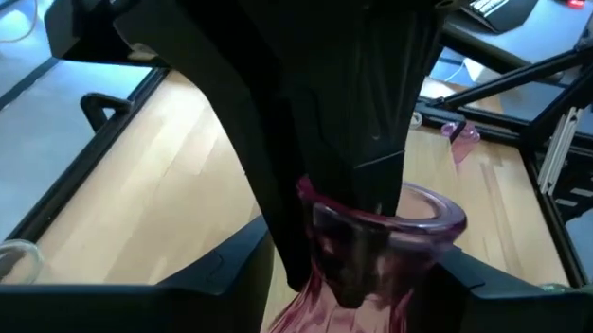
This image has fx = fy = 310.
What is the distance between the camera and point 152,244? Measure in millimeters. Roughly 380 mm from the viewpoint.
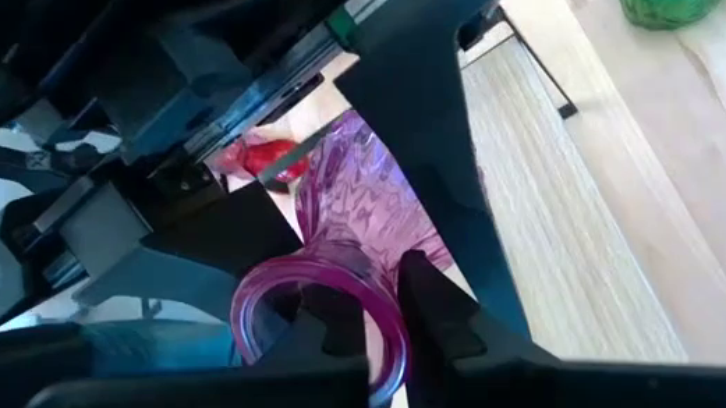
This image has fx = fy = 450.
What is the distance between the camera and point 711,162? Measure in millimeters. Roughly 337 mm from the viewpoint.
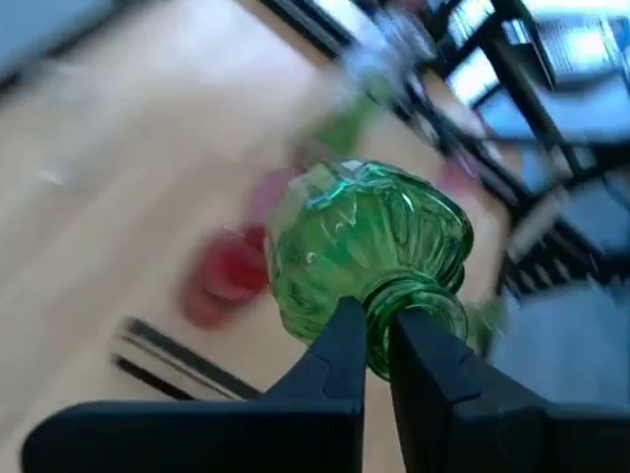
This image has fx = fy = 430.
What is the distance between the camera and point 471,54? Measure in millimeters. Roughly 1002 mm from the viewpoint.
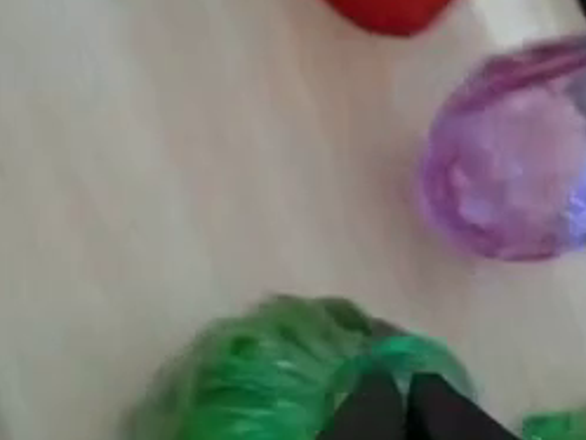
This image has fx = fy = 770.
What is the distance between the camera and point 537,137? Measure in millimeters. Roughly 201 mm from the viewpoint.
